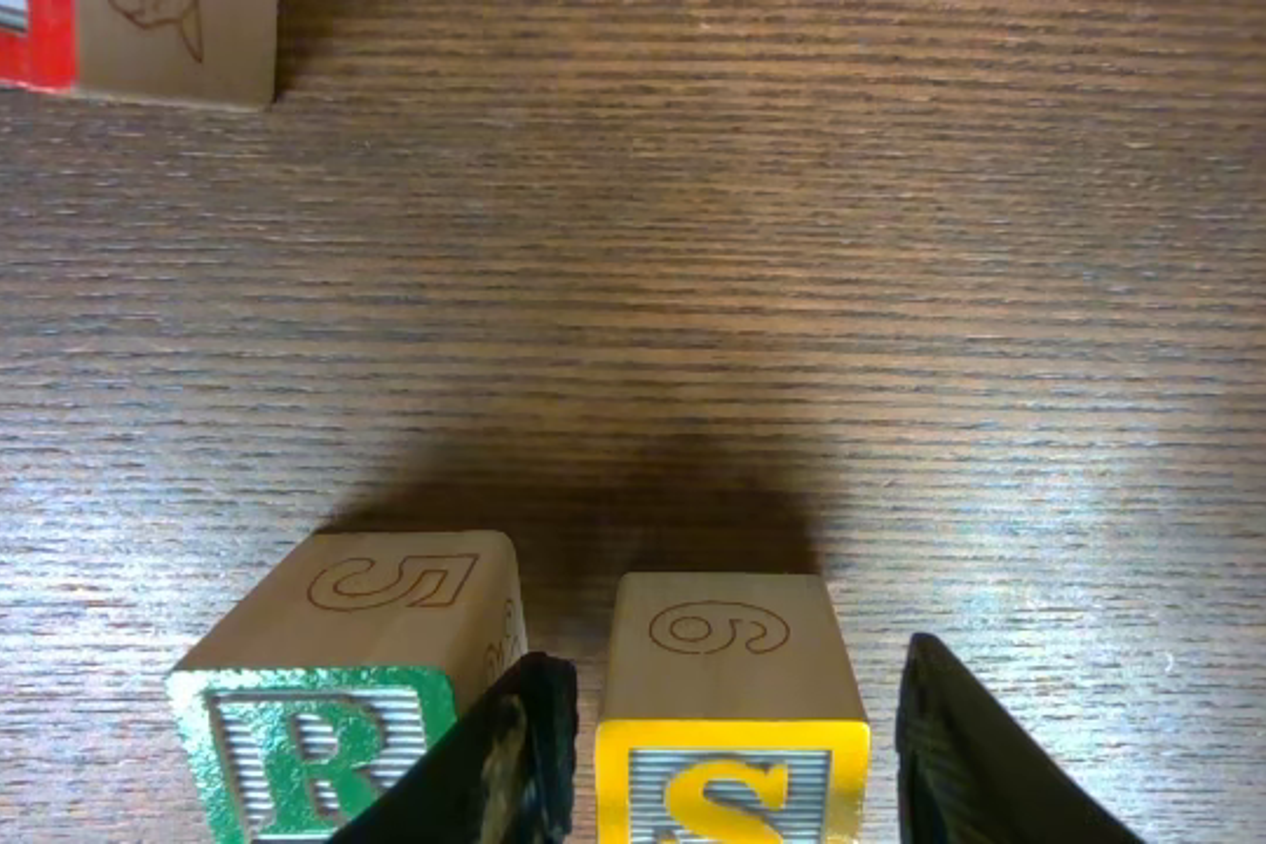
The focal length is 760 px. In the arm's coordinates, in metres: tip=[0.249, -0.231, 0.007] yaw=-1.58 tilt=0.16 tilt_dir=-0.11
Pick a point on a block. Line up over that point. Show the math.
Block: pixel (732, 749)
Where the gripper would land: (701, 692)
Offset right in the picture ≈ 0.003 m
Offset up in the picture ≈ 0.002 m
Picture right, in the arm's axes = (cos(yaw), sin(yaw)) = (cos(-1.58), sin(-1.58)) = (-0.009, -1.000)
Picture up, in the arm's axes = (-sin(yaw), cos(yaw)) = (1.000, -0.009)
Move = offset right × picture right + offset up × picture up = 0.003 × (-0.009, -1.000) + 0.002 × (1.000, -0.009) = (0.002, -0.003) m
Target = tip + move = (0.249, -0.231) + (0.002, -0.003) = (0.251, -0.234) m
Distance to move = √(0.002² + (-0.003)²) = 0.004 m
Lined up before the move (within 0.02 m)? 0.004 < 0.02, so yes
